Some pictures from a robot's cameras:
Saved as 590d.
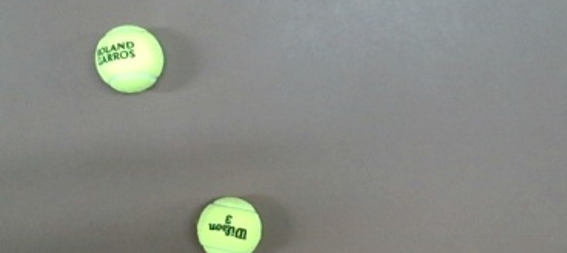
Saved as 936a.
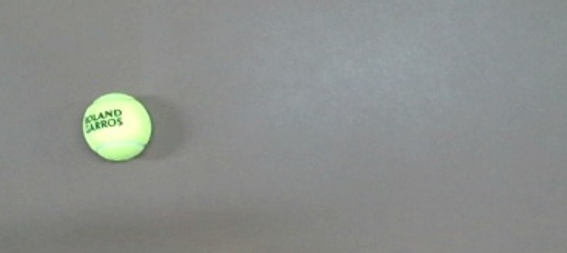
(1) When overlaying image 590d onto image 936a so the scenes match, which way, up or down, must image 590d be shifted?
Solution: down
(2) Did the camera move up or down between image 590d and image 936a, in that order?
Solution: up
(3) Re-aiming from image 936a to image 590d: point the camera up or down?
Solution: down
